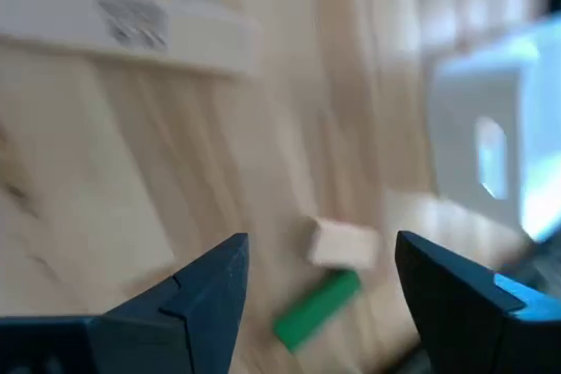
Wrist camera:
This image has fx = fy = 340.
Using screen coordinates where y increases downward, is the dy needed to move a cursor from the tan block @ (x=342, y=241) to the green bar negative or positive?
a. negative
b. positive
Answer:
b. positive
If a banner gradually covered the image from the top down, which of the tan block @ (x=342, y=241) or the green bar would be hidden first?
a. the tan block
b. the green bar
Answer:
a. the tan block
